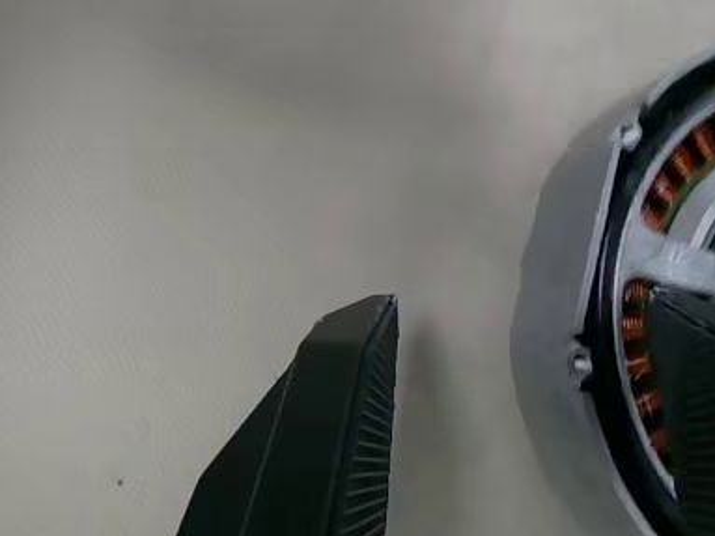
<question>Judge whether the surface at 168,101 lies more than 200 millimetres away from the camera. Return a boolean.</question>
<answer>False</answer>
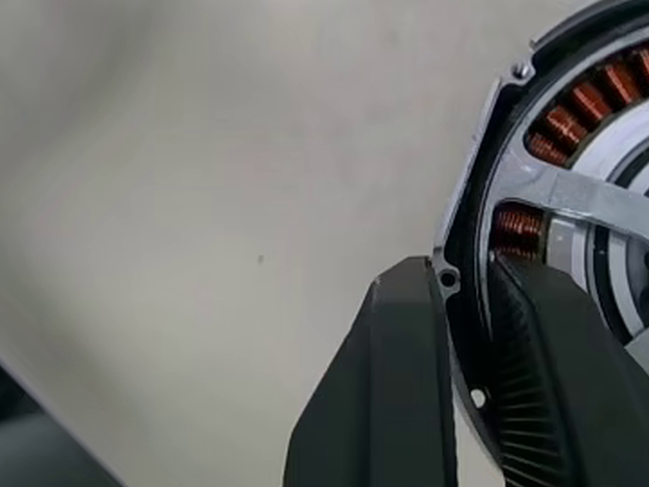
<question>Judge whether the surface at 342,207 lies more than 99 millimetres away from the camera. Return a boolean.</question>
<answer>True</answer>
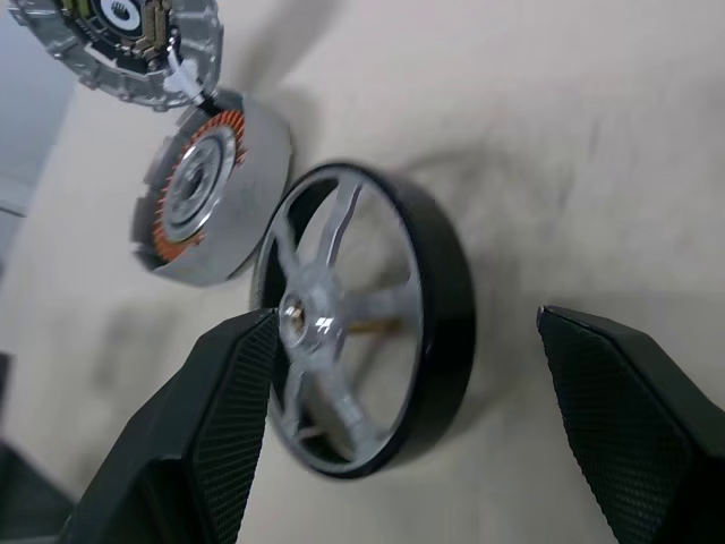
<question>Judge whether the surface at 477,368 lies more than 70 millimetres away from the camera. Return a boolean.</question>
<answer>True</answer>
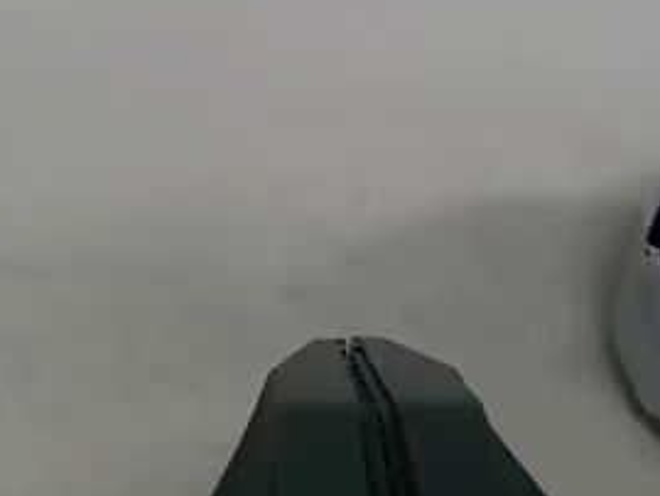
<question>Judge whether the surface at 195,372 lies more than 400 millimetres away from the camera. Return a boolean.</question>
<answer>False</answer>
